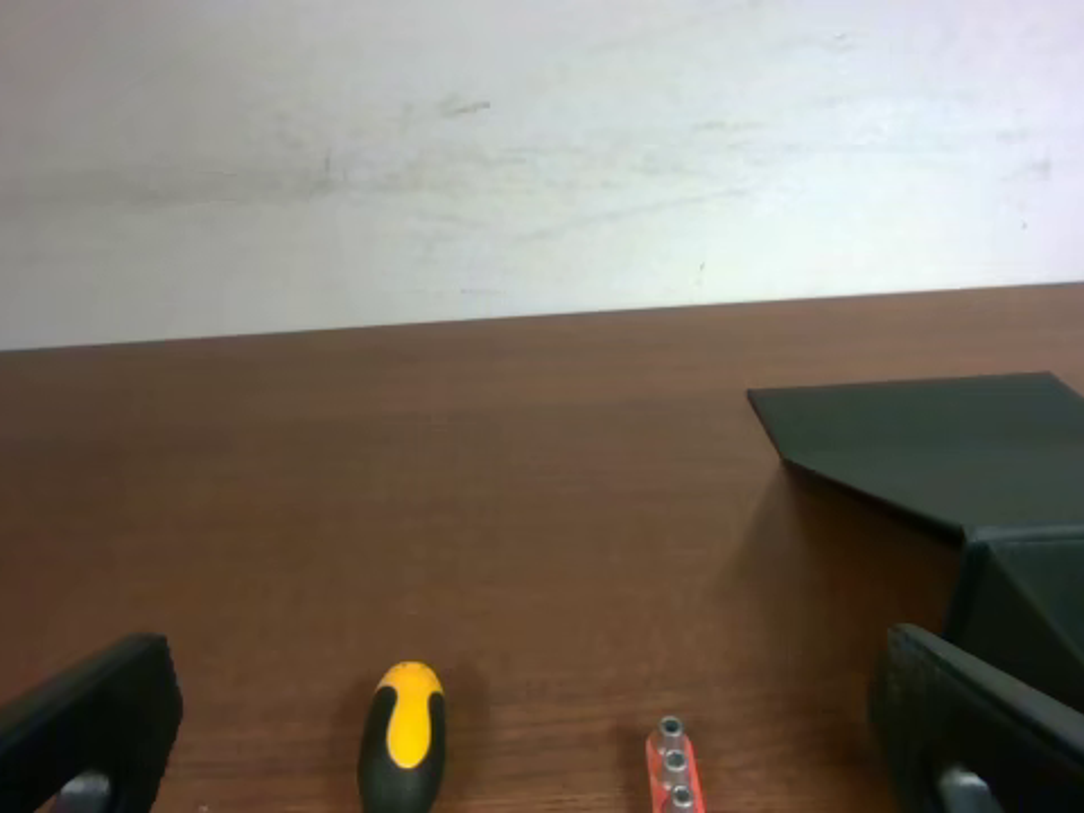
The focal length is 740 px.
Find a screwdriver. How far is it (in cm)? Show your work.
Location: (403, 744)
Edge pixels: (364, 737), (443, 737)
Size in pixels = 443 - 364 = 79 px
Physical size ≈ 2.7 cm
Distance = focal length * physical size / size in pixels = 740 * 2.7 / 79 = 25.3 cm
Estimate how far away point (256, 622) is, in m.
0.336
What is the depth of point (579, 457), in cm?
43.8
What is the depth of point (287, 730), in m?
0.284
